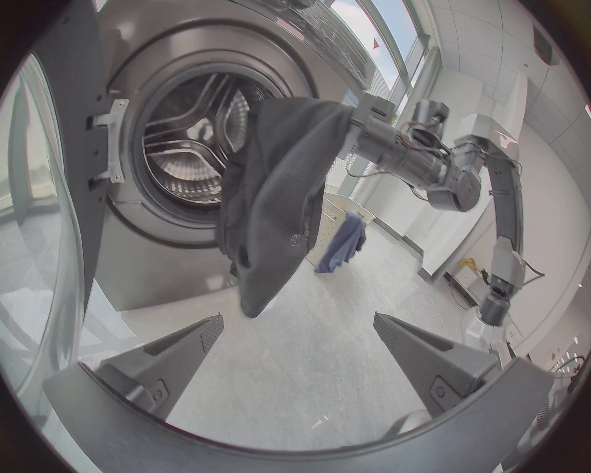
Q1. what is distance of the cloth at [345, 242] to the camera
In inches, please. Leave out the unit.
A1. 28.2

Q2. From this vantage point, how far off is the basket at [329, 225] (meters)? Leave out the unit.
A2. 0.764

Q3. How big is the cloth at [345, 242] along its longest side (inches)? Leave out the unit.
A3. 11.6

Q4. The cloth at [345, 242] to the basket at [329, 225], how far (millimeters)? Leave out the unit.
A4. 113

